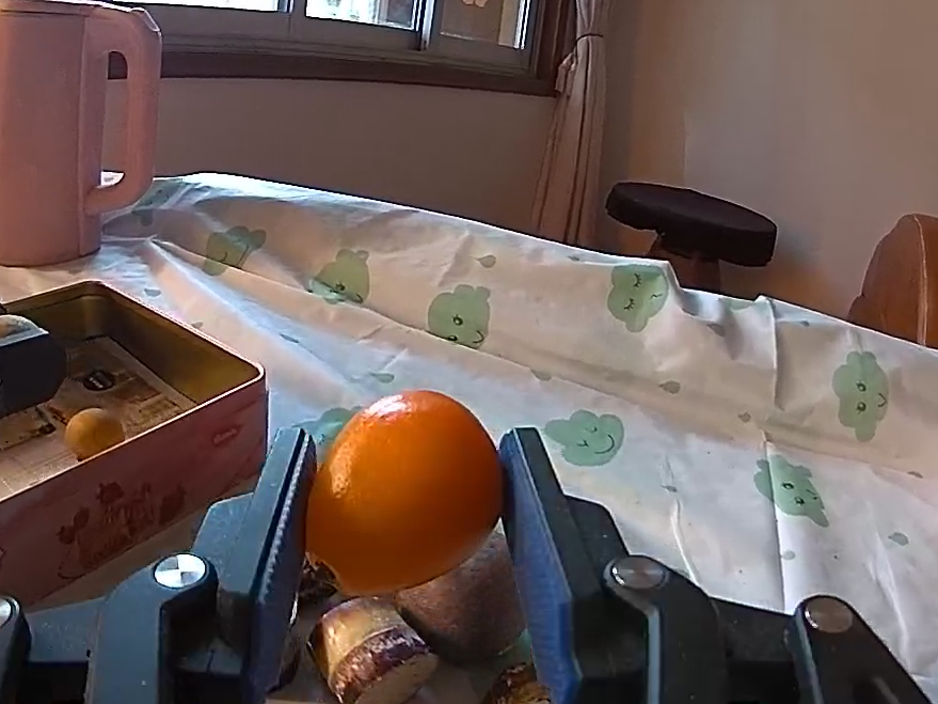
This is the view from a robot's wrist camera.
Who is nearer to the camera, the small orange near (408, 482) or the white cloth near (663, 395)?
The small orange.
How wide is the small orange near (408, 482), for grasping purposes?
Around 3.6 centimetres.
